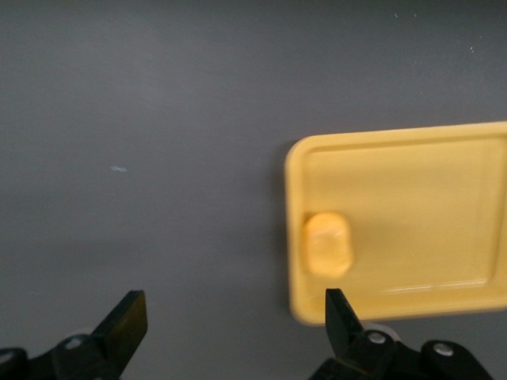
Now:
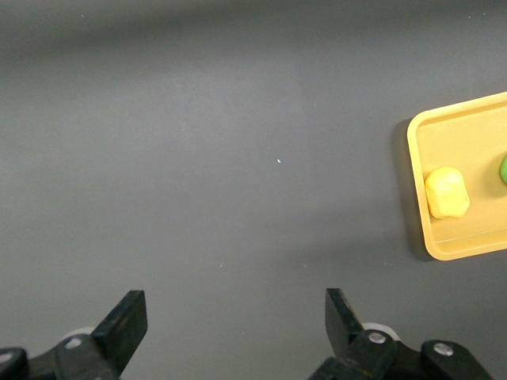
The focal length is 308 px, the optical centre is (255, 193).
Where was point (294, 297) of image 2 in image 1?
hidden
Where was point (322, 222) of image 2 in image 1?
[171, 255]
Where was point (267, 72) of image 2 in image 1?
[108, 38]
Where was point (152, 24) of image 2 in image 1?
out of view
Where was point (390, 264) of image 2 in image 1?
[254, 316]
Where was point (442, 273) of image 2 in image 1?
[315, 332]
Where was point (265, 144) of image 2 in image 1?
[100, 142]
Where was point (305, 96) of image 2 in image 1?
[161, 83]
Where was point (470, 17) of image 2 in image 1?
[397, 13]
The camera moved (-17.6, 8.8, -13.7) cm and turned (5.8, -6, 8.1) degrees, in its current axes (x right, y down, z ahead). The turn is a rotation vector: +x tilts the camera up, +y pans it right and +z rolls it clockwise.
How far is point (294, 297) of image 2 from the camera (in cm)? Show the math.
Match in image 1: hidden, so can't triangulate
Depth by eye ≈ 57.8 cm
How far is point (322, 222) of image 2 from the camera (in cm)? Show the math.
Match in image 1: (171, 255)
Lens distortion: small
Without the rotation = (171, 255) rotated by (-5.8, 6, -8.1) degrees = (215, 296)
Parallax in x = 215 − 322 = -107 px
Pixels from centre = 215 − 255 = -40 px
Depth = (focal length × move right − pixels from centre × move ahead) / parallax = (308 × (-17.6) − (-40) × (-13.7)) / (-107) = (-5420.8 − 548) / (-107) = -5968.8 / (-107) = 55.8 cm
